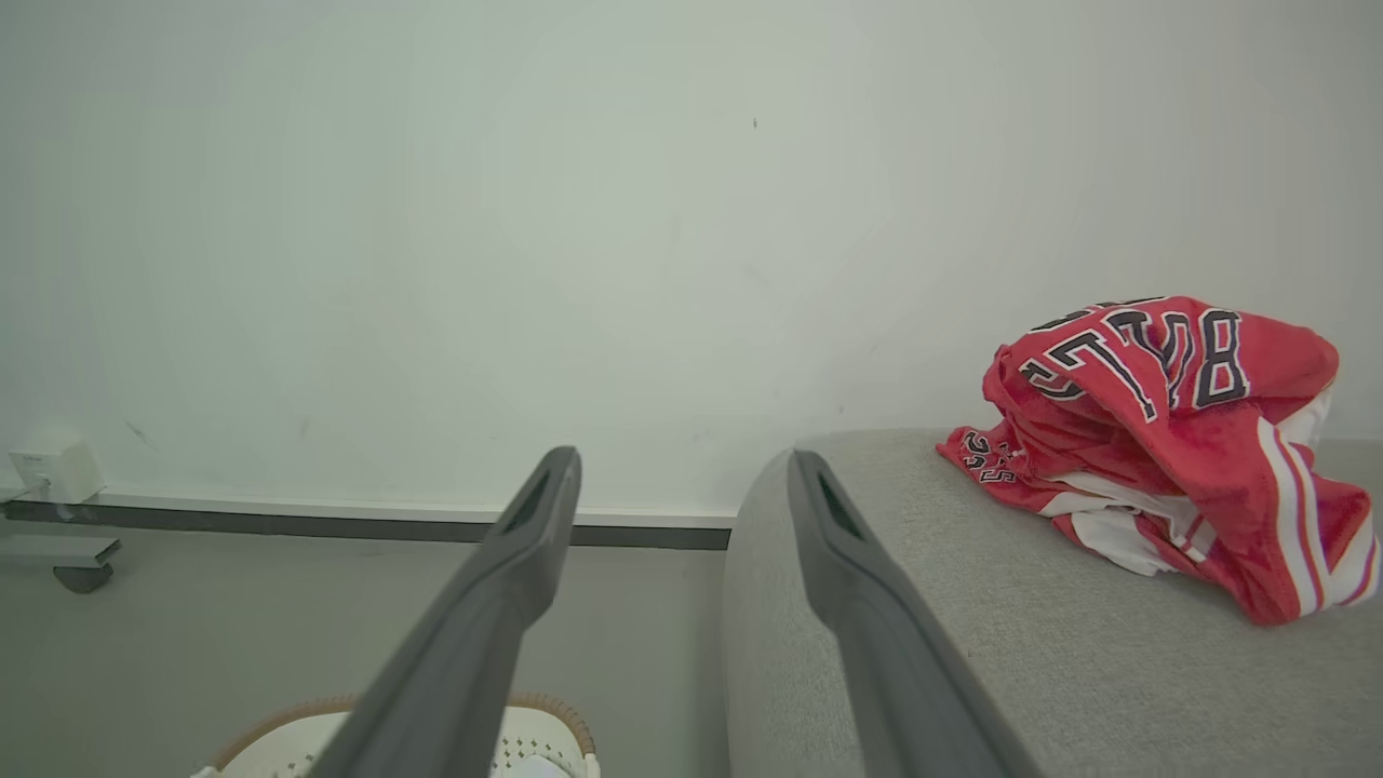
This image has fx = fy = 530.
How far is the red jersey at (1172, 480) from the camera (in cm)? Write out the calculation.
True size ≈ 15.7 cm
Edge pixels: (1134, 573), (1241, 312)
Size in pixels = √((1241 − 1134)² + (573 − 312)²) = 282 px
Depth = focal length × true size ÷ size in pixels = 530 × 15.7 ÷ 282 = 29.5 cm
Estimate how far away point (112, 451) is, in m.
0.774
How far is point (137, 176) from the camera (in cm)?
59.7
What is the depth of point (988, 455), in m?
0.384
